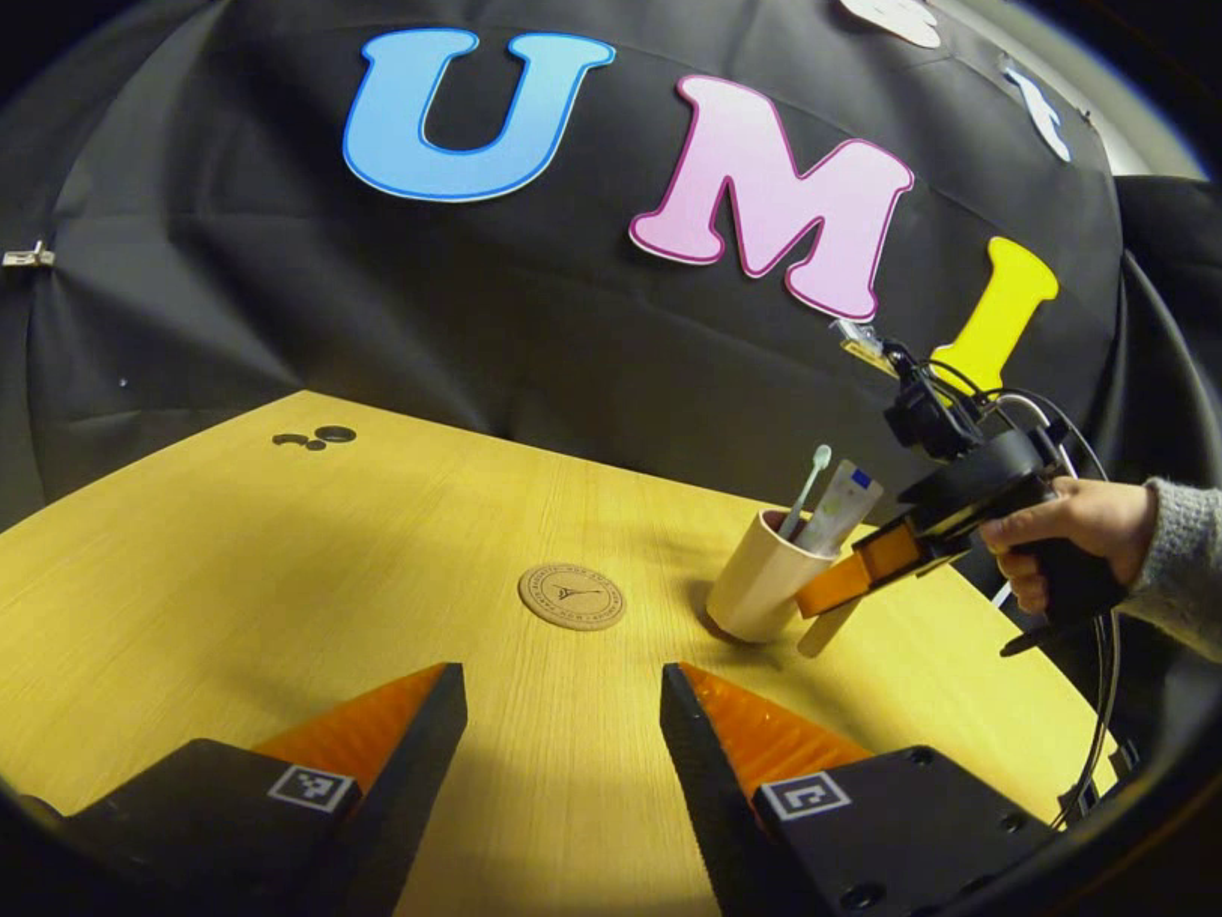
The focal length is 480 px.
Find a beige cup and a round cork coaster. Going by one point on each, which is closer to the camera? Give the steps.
Beige cup: at (762, 594), depth ≈ 33.8 cm
Round cork coaster: at (571, 597), depth ≈ 37.4 cm
Comparison: 33.8 < 37.4
Closer: beige cup
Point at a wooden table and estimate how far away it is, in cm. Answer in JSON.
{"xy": [214, 584], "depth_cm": 25.8}
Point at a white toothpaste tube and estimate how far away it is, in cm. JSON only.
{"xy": [845, 501], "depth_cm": 31.6}
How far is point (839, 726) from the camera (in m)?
0.26
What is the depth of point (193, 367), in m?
0.54
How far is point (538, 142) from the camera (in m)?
0.45
